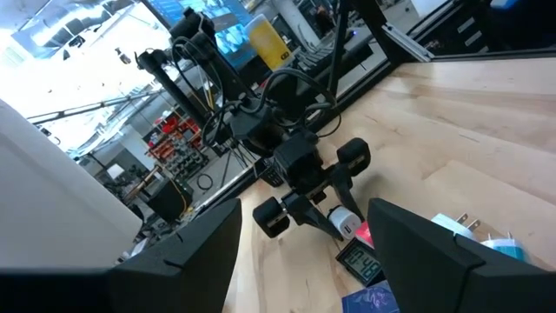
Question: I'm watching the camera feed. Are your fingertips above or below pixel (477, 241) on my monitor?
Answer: Above.

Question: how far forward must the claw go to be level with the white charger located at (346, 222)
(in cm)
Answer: 19.4 cm.

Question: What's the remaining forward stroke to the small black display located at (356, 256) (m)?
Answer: 0.153 m.

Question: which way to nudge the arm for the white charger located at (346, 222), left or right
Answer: Right.

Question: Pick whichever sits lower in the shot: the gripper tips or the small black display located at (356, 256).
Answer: The small black display located at (356, 256).

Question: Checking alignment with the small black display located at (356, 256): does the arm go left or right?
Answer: Right.

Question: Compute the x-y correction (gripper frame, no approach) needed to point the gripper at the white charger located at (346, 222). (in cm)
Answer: Right: 6.8 cm / down: 13.0 cm.

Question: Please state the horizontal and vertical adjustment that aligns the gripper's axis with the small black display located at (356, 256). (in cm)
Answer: Right: 7.2 cm / down: 14.7 cm.

